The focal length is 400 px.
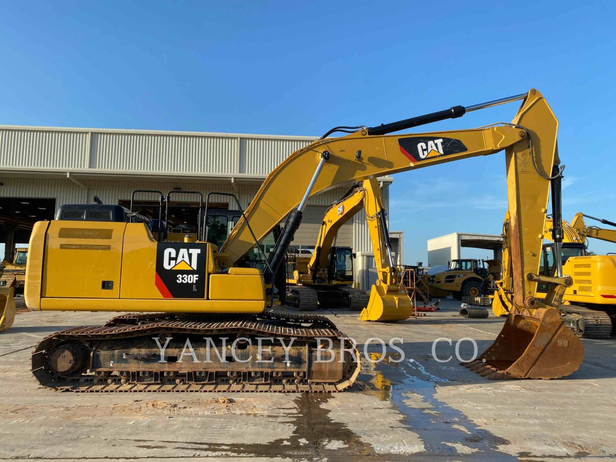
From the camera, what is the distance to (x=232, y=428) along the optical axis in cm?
430

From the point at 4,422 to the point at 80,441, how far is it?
1.21m

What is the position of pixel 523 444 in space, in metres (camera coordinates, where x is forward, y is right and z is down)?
(4.03, 2.17, 2.15)

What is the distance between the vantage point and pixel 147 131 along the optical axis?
20922mm

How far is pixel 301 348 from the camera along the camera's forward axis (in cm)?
576

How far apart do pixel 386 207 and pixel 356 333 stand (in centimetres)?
1285

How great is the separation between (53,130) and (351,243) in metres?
16.7

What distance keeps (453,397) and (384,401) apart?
1.04m

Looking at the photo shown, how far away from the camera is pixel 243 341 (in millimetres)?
5805

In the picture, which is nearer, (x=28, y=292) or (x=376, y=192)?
(x=28, y=292)

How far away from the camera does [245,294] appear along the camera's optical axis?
19.0 feet

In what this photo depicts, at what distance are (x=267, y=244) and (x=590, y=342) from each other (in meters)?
8.75

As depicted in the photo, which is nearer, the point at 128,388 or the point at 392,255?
the point at 128,388

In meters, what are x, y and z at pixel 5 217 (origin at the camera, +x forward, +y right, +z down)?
(30.03, -22.67, -1.04)

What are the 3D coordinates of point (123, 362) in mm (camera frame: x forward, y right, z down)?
(5707, -2632, 1869)

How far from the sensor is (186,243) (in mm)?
5805

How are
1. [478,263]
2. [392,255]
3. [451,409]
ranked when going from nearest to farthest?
[451,409] → [392,255] → [478,263]

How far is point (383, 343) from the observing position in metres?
9.15

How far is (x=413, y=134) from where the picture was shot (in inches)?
271

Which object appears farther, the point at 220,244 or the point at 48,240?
the point at 220,244

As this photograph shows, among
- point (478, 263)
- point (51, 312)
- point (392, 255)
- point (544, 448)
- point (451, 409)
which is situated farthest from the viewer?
point (478, 263)

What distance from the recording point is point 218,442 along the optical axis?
13.0 feet

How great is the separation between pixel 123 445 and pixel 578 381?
21.8 feet
